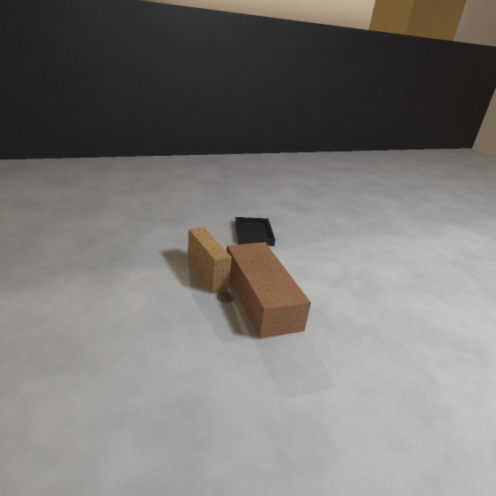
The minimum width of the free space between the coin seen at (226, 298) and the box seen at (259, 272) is 5 millimeters.
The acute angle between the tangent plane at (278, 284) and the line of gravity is 90°.
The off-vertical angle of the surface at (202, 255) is 0°.
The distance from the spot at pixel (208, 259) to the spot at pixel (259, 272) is 68 millimeters.
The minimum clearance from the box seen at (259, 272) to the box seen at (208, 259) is 7 millimeters.
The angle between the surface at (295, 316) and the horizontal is 90°.
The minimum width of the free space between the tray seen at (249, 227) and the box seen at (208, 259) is 72 millimeters.
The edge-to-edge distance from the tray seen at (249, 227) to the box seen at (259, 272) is 67 millimeters.
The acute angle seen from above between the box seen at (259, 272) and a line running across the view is 70°.
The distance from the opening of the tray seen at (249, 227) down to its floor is 8 millimeters.
